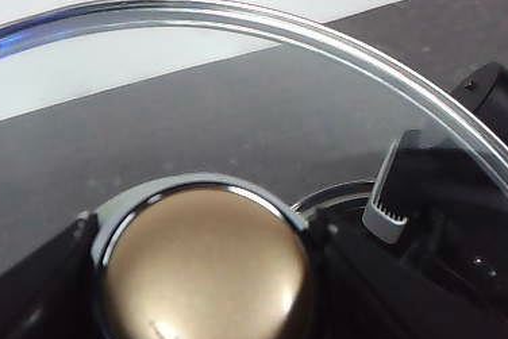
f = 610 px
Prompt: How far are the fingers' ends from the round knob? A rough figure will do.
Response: The round knob is located 1 inch from the end effector's fingertips.

